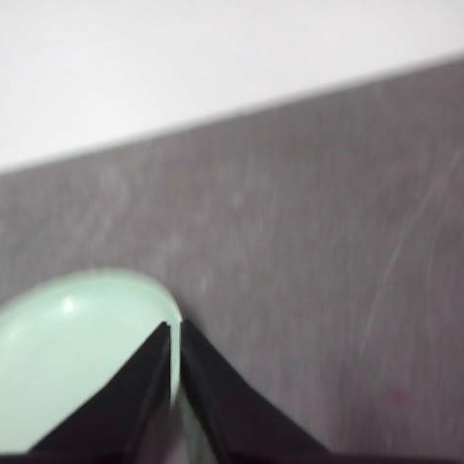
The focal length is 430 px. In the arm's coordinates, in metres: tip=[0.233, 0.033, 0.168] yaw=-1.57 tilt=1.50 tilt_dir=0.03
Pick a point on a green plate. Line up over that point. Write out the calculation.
Green plate: pixel (40, 373)
Where the gripper would land: below the picture
Gap right in the picture: about -0.151 m
Gap up in the picture: about 0.157 m
Picture right, in the arm's axes = (cos(yaw), sin(yaw)) = (cos(-1.57), sin(-1.57)) = (0.001, -1.000)
Picture up, in the arm's axes = (-sin(yaw), cos(yaw)) = (1.000, 0.001)
Move = gap right * picture right + gap up * picture up = -0.151 * (0.001, -1.000) + 0.157 * (1.000, 0.001) = (0.157, 0.151) m
Target = tip + move = (0.233, 0.033) + (0.157, 0.151) = (0.390, 0.184) m
Length of the move = sqrt(0.157^2 + 0.151^2) = 0.218 m
Lined up already (within 0.02 m)? 0.218 >= 0.02, so no
